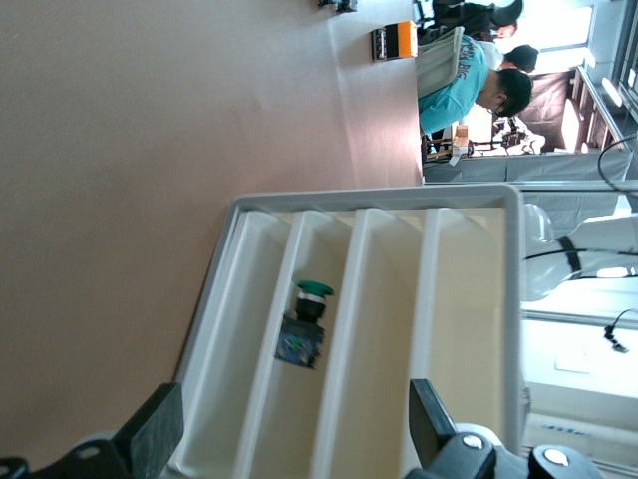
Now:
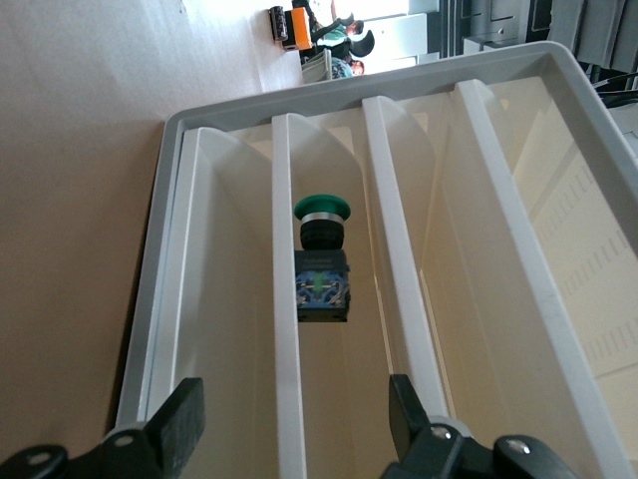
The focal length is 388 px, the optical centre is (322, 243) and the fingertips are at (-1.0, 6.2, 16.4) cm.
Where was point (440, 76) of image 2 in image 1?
[417, 201]
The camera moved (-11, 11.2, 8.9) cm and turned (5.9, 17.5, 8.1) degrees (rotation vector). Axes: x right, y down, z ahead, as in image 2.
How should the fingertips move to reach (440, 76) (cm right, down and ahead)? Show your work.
Match in image 1: (417, 201)
Lens distortion: small
With the camera's turn undone = (417, 201) rotated by (-5.9, -17.5, -8.1) degrees = (293, 238)
Shift in y = 238 - 76 = 162 px
Pixels from centre = 238 - 243 = -5 px
Depth = (focal length · move down - pixels from centre · move ahead) / shift = (388 · 11.2 - (-5) · 8.9) / 162 = (4345.6 - (-44.5)) / 162 = 4390.1 / 162 = 27.1 cm
Right of the camera = (x - centre x) · depth / focal length = (440 - 322) · 27.1 / 388 = 8.2 cm
Down from the camera = (y - centre y) · depth / focal length = (76 - 243) · 27.1 / 388 = -11.7 cm
From the fingertips = (right, down, depth) - fingertips = (8.2, -11.7, 27.1) - (-1.0, 6.2, 16.4) = (9.2, -17.9, 10.7) cm
Is that point where the fingertips would close? no
